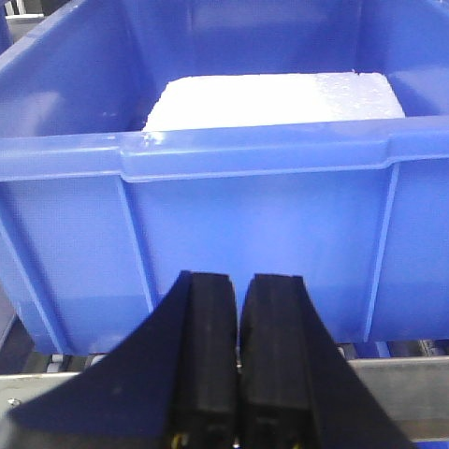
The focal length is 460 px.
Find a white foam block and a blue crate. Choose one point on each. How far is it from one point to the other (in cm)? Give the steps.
White foam block: at (238, 100), depth ≈ 48.0 cm
Blue crate: at (402, 217), depth ≈ 25.5 cm
Gap across the image ≈ 14.3 cm
Depth gap = 48.0 - 25.5 = 22.5 cm
Straight-line distance = sqrt(gap across the image^2 + depth gap^2) = sqrt(14.3^2 + 22.5^2) = 26.7 cm
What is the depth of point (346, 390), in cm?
7.7
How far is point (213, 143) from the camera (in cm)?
21.1
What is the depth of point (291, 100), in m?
0.47
